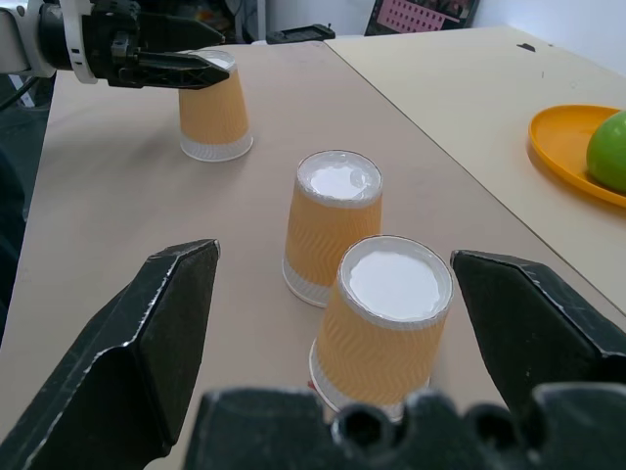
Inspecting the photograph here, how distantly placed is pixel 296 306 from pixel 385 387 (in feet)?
0.31

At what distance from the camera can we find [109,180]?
0.36 meters

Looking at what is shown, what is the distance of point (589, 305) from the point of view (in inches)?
2.58

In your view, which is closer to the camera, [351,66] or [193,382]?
[193,382]

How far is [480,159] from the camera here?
1.429ft

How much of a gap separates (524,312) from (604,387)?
20 mm

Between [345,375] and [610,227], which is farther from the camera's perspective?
[610,227]

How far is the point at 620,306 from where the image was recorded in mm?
290

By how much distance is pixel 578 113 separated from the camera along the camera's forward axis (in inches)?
18.90

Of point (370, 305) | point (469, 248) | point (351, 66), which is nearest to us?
point (370, 305)

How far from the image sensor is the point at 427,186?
1.285 feet

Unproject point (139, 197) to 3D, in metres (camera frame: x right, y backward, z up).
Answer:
(-0.153, -0.349, 0.033)

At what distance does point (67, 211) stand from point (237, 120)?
174 millimetres

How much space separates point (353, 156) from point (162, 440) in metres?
0.22

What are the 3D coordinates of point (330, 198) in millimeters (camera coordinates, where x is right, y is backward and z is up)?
(13, -230, 21)

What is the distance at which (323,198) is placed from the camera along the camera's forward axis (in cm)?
23.1

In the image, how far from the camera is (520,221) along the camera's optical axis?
0.36 metres

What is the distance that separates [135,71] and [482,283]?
1.054 ft

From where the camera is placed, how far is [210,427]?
0.05 meters

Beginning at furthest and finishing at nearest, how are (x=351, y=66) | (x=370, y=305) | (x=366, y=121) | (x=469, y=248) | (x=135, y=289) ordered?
(x=351, y=66), (x=366, y=121), (x=469, y=248), (x=370, y=305), (x=135, y=289)

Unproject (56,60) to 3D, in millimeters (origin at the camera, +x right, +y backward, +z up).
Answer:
(-206, -312, 142)

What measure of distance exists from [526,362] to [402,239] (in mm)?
135

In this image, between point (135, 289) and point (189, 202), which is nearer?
point (135, 289)
